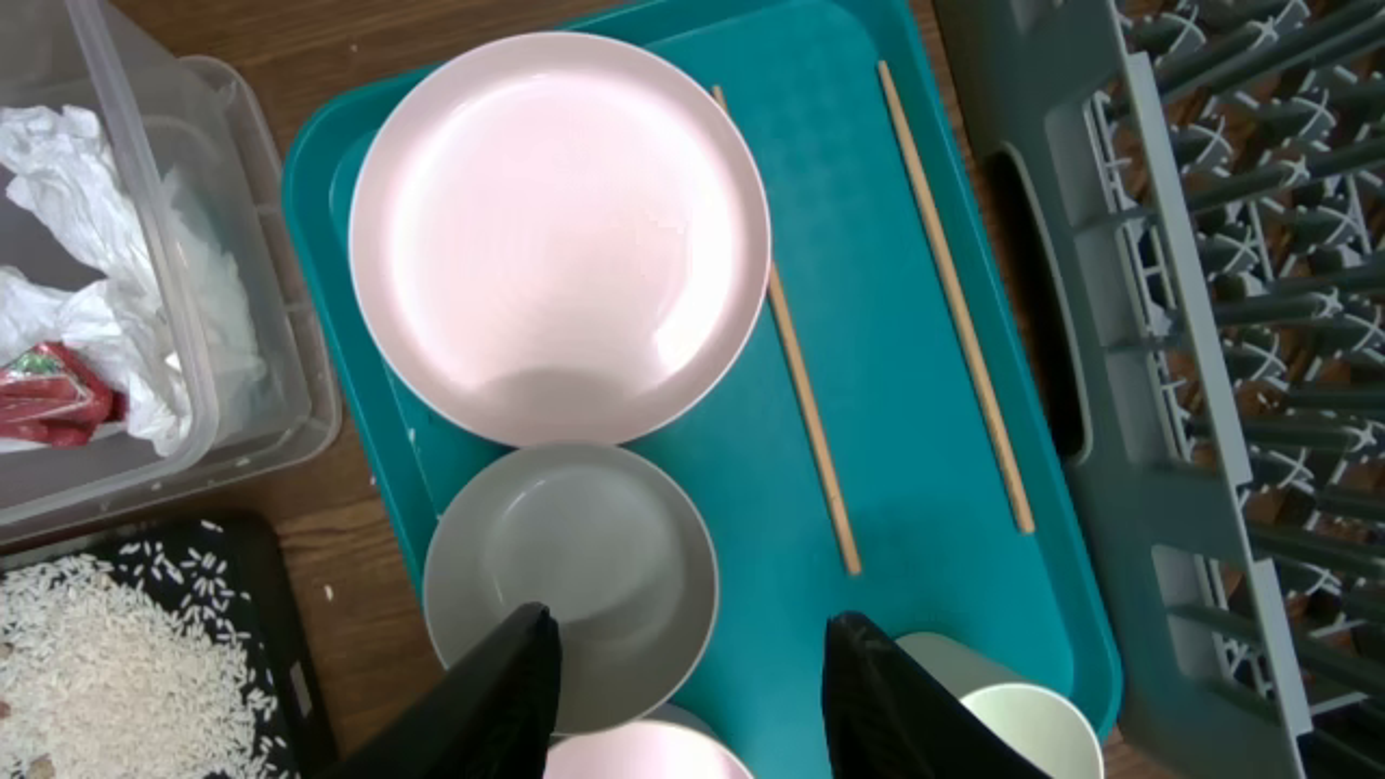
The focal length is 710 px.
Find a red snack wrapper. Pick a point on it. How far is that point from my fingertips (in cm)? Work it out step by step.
Where the fingertips would meet: at (687, 640), depth ≈ 9.5 cm
Red snack wrapper: at (55, 397), depth ≈ 29.0 cm
Forward = object depth − fingertip depth = 29.0 − 9.5 = 19.5 cm
Right of the fingertips ≈ -26.6 cm
Down from the fingertips ≈ -3.1 cm
Total distance = √(forward² + right² + down²) = √(19.5² + (-26.6)² + (-3.1)²) = 33.1 cm
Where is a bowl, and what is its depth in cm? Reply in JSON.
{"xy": [570, 533], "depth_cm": 33.0}
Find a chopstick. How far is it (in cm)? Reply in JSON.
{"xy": [888, 83], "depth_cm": 33.9}
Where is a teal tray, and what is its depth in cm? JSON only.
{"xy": [979, 583], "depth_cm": 34.7}
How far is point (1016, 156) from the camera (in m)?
0.316
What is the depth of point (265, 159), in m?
0.317
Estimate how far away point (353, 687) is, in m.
0.331
